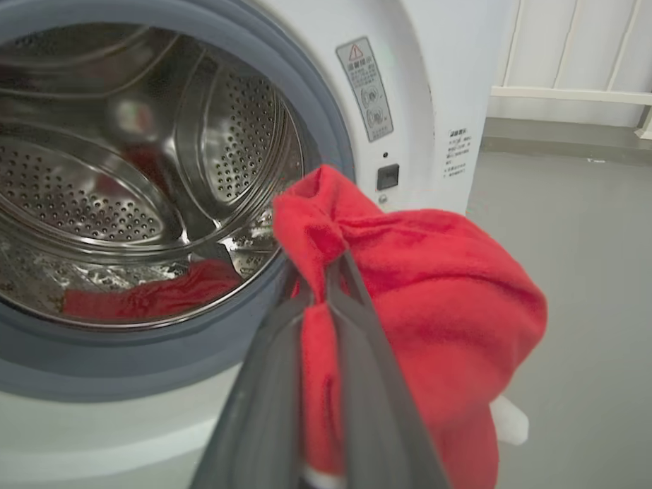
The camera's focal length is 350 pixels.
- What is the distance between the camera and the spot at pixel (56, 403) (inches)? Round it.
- 12 in
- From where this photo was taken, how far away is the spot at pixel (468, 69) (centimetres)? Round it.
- 28 cm
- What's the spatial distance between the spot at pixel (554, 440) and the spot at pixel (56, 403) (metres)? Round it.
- 0.70 m
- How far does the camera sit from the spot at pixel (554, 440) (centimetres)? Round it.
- 58 cm
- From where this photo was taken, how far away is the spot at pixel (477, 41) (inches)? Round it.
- 11 in
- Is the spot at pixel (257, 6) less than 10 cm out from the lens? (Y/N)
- N
